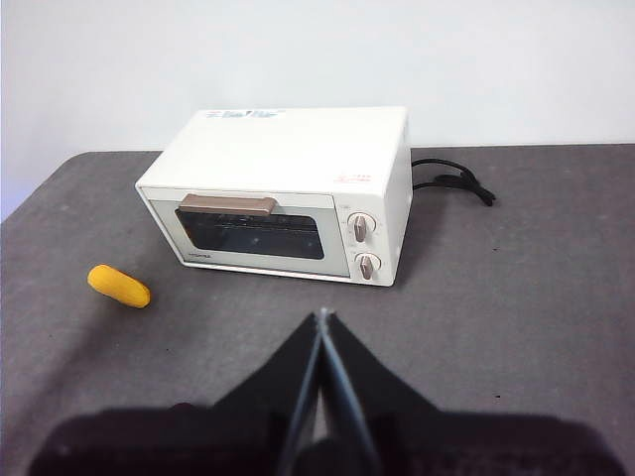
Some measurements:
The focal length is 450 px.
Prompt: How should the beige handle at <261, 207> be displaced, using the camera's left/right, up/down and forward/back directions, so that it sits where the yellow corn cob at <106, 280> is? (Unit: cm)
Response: left: 27.8 cm; down: 10.9 cm; forward: 16.5 cm

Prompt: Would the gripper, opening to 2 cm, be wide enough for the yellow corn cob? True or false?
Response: false

